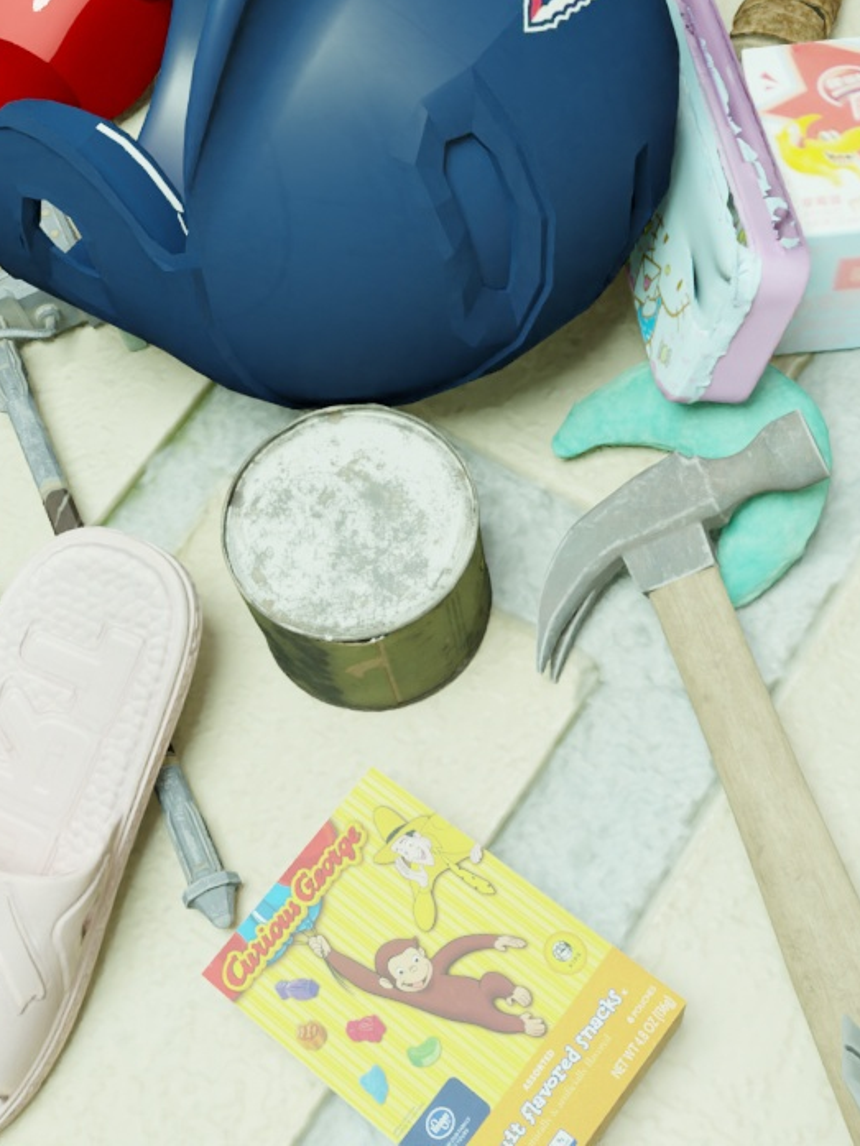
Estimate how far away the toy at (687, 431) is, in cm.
57.1
